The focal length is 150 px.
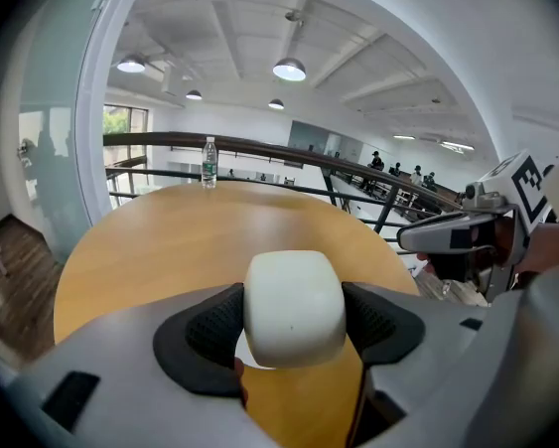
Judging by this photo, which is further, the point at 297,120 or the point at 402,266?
the point at 297,120

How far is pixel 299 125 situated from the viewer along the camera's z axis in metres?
5.378

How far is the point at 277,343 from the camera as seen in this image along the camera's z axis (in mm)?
63

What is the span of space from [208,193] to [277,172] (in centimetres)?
592.5

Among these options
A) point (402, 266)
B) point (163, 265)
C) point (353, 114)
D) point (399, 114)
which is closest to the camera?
point (163, 265)

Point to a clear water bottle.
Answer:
(209, 163)

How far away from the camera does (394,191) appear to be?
98.1 centimetres

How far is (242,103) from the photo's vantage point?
16.159 ft

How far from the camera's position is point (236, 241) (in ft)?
1.234

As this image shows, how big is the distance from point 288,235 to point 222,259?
0.197 m

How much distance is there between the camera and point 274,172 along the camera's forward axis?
6.136 m

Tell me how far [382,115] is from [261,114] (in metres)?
5.249

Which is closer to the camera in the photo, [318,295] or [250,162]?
[318,295]

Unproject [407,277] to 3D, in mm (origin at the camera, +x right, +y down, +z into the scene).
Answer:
(363, 165, 337)

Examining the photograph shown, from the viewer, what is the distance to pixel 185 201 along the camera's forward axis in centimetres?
50.6

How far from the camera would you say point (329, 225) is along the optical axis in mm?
533

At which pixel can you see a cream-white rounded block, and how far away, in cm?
(294, 306), 6.9 cm

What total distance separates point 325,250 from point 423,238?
0.959ft

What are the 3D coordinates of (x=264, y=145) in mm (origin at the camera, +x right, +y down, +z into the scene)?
(-85, -423, 739)
